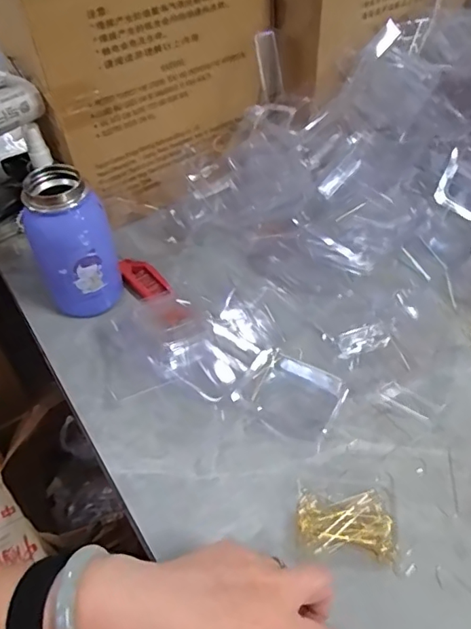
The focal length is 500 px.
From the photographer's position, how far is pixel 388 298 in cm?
51.6

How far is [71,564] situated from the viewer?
0.297 m

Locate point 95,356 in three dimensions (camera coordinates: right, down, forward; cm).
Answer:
(-13.7, 4.1, 49.4)

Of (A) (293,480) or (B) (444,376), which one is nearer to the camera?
(A) (293,480)

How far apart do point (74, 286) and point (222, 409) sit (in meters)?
0.187

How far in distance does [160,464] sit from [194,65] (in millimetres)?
434

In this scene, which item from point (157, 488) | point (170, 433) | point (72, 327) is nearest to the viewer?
point (157, 488)

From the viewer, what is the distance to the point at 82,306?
518 mm

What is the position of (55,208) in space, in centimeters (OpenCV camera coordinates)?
(-15.4, -9.1, 43.3)

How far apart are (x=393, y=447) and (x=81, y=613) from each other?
266 mm

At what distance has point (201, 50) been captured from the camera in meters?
0.565

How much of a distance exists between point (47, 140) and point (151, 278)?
18.7cm

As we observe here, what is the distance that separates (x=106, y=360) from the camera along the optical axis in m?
0.490

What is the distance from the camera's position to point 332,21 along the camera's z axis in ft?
1.859

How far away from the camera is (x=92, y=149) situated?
0.553 metres

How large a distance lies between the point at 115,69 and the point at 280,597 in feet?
1.622

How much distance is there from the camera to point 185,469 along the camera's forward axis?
1.364ft

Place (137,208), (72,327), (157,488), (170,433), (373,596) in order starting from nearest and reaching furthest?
(373,596), (157,488), (170,433), (72,327), (137,208)

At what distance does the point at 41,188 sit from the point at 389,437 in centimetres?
38.4

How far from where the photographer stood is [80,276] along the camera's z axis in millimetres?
483

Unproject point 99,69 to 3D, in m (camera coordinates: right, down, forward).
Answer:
(-0.136, -0.245, 0.504)

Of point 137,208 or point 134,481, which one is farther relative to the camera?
point 137,208

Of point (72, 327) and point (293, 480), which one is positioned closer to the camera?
point (293, 480)
